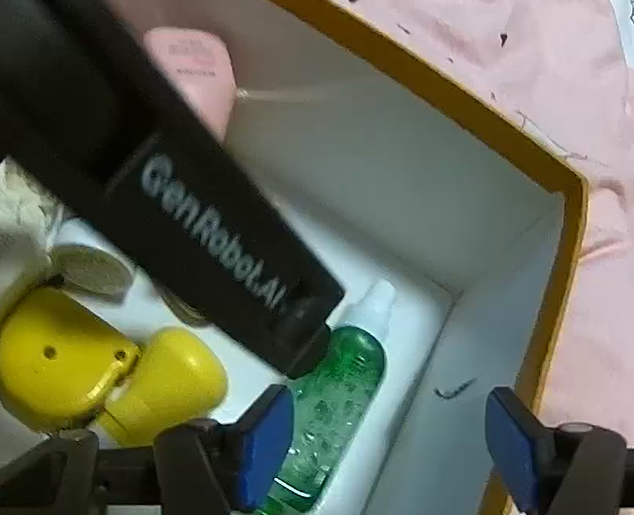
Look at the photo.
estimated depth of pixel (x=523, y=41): 41.9 cm.
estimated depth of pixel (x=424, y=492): 19.9 cm.
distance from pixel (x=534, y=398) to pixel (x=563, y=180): 11.1 cm.
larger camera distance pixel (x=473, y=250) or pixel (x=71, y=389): Pixel (x=473, y=250).
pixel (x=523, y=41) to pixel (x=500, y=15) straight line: 2.8 cm.
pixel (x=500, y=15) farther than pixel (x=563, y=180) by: 17.9 cm.
